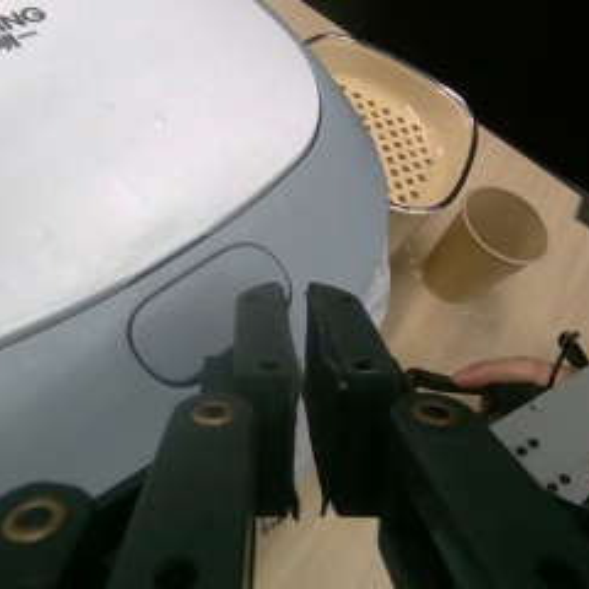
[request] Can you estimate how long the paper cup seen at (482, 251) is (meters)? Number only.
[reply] 0.099
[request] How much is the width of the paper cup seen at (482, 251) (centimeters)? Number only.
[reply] 5.6
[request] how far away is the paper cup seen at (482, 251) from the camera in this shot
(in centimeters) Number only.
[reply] 39.1
